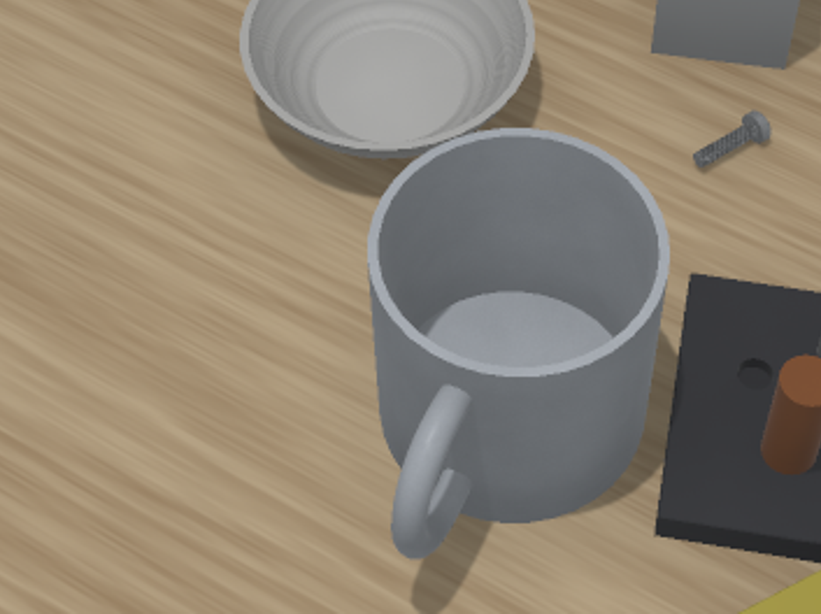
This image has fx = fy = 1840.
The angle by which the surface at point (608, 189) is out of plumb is 0 deg.
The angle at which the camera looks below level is 57 deg.
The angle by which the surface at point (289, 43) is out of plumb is 40 deg.
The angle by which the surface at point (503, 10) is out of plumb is 28 deg.
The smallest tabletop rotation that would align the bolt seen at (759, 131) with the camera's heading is 59 deg.
